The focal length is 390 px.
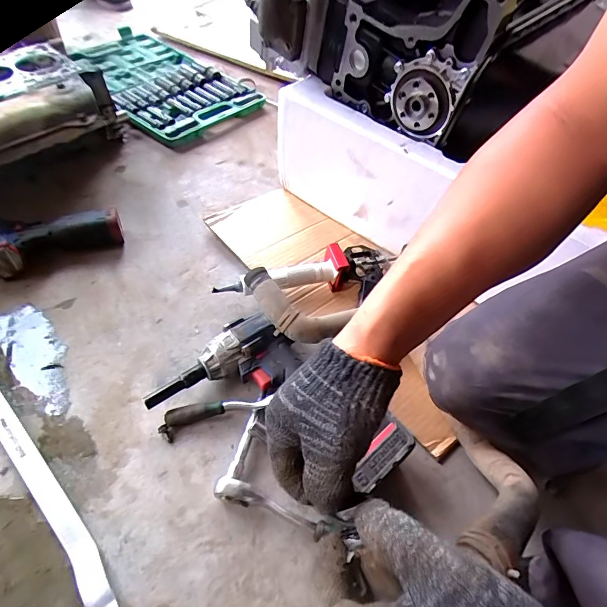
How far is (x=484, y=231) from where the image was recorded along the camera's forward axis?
0.924 ft

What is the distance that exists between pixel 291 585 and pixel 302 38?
30.22 inches

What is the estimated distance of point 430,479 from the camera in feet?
1.545

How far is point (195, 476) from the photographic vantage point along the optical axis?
448 mm

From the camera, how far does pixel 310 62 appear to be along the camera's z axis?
0.671 m

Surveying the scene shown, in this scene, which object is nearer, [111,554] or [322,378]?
[322,378]

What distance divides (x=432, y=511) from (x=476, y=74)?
0.537m

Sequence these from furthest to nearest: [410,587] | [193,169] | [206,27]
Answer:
[206,27] → [193,169] → [410,587]

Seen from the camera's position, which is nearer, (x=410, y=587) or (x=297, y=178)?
(x=410, y=587)

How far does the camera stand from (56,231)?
0.598 m

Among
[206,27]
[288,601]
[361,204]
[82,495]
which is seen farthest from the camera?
[206,27]

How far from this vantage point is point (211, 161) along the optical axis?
2.669 ft

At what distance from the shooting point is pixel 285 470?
0.281 metres

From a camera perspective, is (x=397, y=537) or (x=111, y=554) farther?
(x=111, y=554)

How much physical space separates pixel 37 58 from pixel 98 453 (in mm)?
744

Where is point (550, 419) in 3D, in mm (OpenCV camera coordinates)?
(225, 105, 358)

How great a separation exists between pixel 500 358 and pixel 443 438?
0.562 feet

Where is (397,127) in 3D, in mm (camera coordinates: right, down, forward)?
(151, -285, 635)

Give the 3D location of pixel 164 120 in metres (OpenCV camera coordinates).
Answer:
(-0.301, -0.398, 0.852)

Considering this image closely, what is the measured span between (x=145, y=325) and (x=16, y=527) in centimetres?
26.6

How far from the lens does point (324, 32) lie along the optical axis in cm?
62.8

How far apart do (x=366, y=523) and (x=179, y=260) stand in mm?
513

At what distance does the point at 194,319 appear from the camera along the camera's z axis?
578 millimetres
